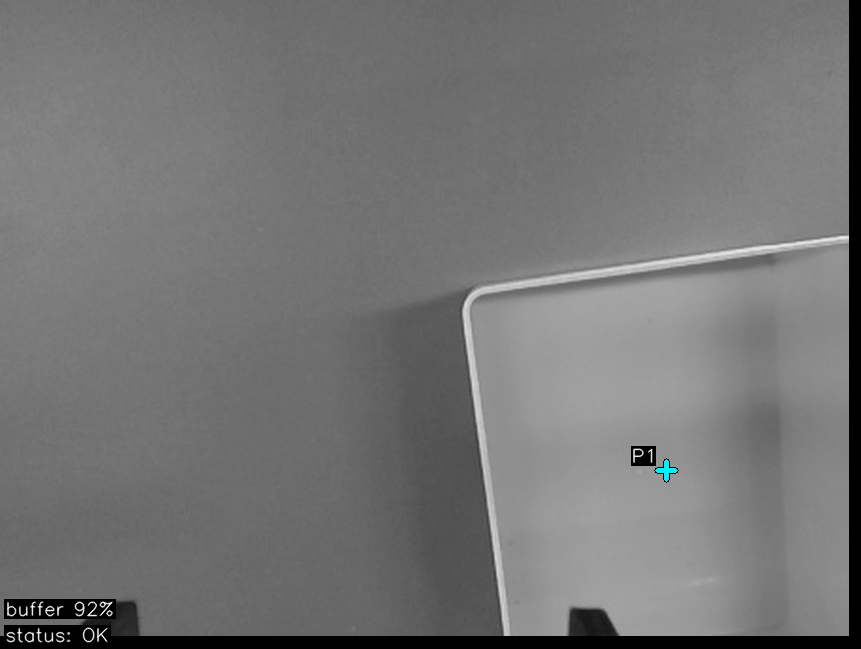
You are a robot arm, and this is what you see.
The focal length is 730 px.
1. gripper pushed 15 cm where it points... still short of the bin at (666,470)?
yep
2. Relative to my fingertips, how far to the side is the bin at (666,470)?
20.8 cm right
